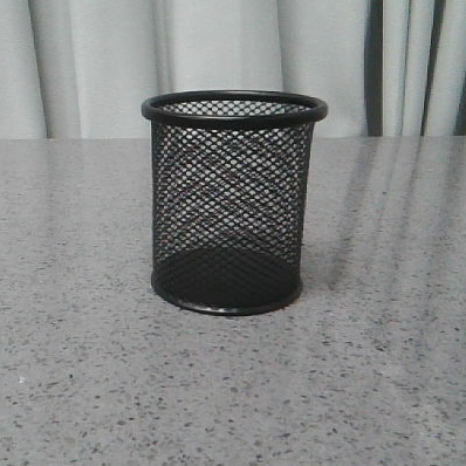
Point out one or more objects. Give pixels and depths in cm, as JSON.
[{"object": "black mesh pen bucket", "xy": [230, 200], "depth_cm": 25.9}]
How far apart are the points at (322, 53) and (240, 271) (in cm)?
50.7
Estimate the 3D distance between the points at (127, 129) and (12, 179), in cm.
14.9
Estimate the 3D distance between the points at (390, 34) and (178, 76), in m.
0.242
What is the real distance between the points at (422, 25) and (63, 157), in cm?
44.2
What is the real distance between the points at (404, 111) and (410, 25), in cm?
9.4
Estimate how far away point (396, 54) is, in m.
0.650
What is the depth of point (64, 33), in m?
0.668
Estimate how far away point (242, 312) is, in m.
0.279
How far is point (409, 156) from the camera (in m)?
0.699
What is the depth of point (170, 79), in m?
0.701
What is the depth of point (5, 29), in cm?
62.5
